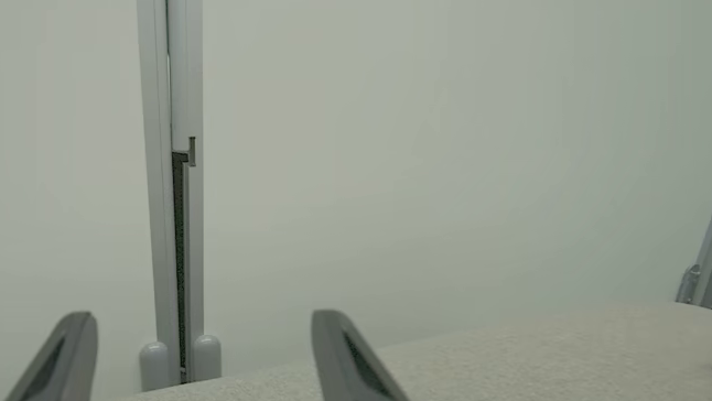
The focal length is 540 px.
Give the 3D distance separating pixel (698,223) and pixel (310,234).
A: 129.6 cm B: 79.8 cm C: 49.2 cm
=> B
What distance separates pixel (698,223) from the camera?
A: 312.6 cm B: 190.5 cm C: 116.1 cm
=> C
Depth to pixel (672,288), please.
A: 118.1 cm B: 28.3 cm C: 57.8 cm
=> A
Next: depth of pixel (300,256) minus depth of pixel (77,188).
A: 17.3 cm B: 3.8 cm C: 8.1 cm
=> A
